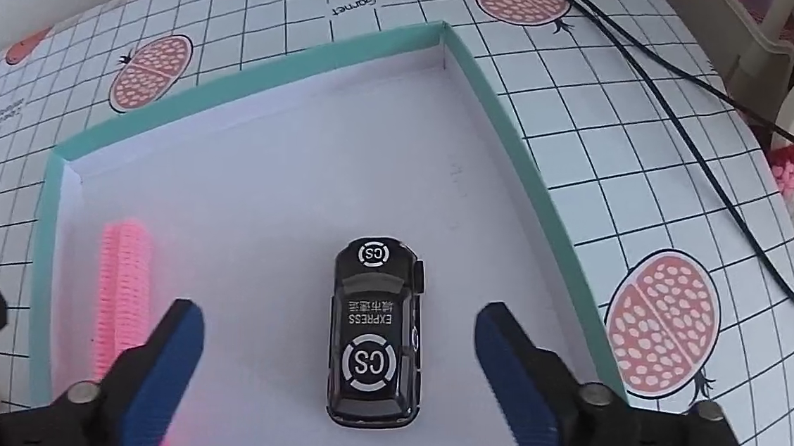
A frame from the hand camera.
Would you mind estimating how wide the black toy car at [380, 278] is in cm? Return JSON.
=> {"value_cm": 3.0}
